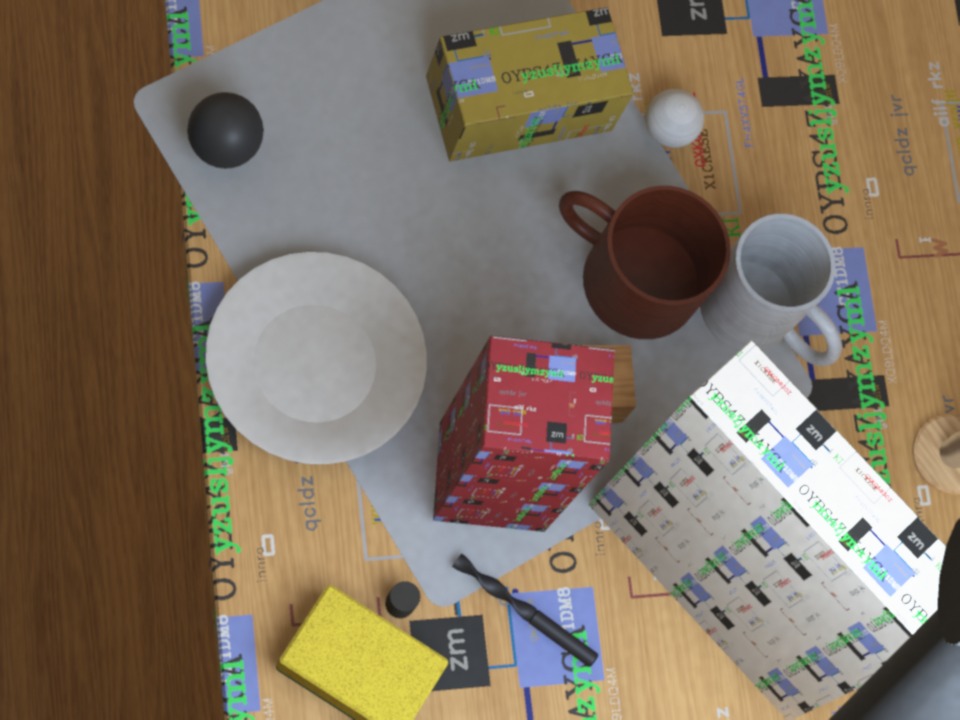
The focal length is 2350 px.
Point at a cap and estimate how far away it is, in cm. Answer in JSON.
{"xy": [402, 599], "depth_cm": 153.0}
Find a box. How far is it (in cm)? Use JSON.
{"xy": [528, 83], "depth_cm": 160.3}
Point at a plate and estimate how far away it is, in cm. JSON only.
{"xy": [316, 358], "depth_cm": 159.0}
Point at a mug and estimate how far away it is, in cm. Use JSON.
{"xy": [781, 278], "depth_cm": 166.3}
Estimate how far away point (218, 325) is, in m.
1.570
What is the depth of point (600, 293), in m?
1.609
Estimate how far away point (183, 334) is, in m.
2.424
